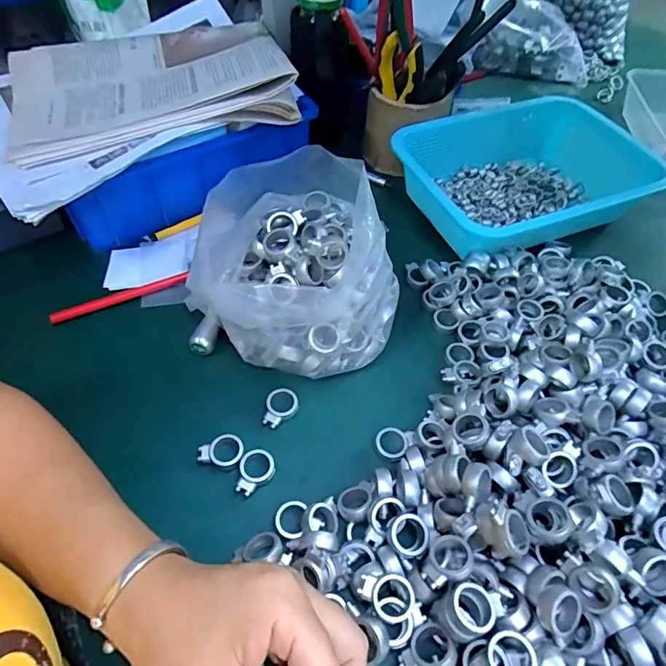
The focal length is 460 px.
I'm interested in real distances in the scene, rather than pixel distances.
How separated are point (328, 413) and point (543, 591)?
0.188 metres

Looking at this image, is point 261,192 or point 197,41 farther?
point 197,41

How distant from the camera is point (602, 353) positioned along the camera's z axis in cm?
36.6

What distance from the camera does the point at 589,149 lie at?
0.577 meters

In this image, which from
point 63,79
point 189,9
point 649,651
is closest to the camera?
point 649,651

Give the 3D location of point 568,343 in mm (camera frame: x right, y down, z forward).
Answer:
(198, 9, 385)

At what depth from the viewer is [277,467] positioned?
0.349m

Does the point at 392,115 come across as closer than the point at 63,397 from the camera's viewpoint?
No

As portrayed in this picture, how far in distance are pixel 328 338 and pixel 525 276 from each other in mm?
222

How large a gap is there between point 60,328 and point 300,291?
9.36 inches

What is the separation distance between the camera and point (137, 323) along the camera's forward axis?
0.435 m

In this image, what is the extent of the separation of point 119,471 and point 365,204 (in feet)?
0.926

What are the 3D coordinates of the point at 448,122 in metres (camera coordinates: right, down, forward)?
(0.133, -0.243, 0.528)

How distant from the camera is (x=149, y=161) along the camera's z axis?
44.2 centimetres

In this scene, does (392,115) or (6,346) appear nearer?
(6,346)

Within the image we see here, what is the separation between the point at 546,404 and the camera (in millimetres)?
357

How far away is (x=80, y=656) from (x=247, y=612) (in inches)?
6.46

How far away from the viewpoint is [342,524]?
0.326 m

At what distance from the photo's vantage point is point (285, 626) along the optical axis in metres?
0.193

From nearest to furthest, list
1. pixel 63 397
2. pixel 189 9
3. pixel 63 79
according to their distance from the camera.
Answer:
1. pixel 63 397
2. pixel 63 79
3. pixel 189 9

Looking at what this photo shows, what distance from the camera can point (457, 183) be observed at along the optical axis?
21.73 inches

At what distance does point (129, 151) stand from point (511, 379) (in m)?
0.396

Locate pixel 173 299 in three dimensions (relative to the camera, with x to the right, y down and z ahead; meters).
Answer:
(-0.157, -0.033, 0.451)
